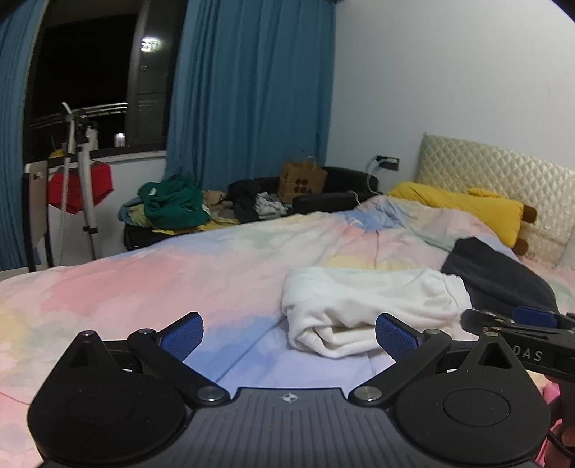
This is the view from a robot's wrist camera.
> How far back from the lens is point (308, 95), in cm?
202.6 cm
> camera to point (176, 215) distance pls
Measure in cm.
134.6 cm
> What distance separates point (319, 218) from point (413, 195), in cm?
64.1 cm
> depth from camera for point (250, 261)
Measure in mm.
680 mm
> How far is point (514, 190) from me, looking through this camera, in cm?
99.1 cm
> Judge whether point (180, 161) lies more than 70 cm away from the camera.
Yes
